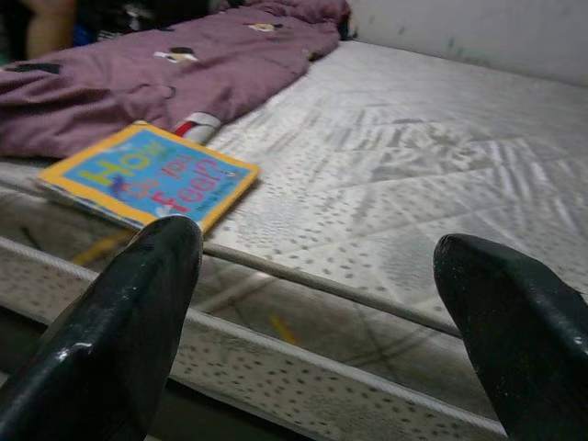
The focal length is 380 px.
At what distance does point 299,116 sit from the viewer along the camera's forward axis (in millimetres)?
696

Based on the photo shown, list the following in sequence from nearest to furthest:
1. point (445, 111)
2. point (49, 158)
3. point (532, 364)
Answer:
point (532, 364)
point (49, 158)
point (445, 111)

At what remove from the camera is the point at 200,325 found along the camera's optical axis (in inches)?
14.86

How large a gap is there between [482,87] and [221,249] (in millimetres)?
1032

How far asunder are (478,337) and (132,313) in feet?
0.229

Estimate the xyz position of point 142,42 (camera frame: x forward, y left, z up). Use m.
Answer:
(0.906, 0.371, 0.435)

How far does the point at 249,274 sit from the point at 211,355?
0.368 ft

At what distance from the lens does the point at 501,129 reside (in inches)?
31.01

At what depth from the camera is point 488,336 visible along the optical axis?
0.076 meters

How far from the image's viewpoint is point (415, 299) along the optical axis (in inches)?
13.58

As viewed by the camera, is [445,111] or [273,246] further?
[445,111]

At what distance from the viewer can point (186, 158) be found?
46.8 centimetres

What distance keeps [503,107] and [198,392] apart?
3.066 ft

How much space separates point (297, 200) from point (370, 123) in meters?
0.329

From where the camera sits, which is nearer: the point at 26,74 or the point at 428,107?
the point at 26,74

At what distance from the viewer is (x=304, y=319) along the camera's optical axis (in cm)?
34.4

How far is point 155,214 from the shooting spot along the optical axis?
38.0 centimetres

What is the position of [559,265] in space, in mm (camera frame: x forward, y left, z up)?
(413, -296, -50)

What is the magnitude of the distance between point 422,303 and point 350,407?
0.128 metres

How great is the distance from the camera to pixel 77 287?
41.5 cm

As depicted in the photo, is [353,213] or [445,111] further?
[445,111]

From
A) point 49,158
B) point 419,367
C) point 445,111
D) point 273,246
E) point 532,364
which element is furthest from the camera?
point 445,111

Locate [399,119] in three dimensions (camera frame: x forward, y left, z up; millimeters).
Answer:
(747, -209, 203)
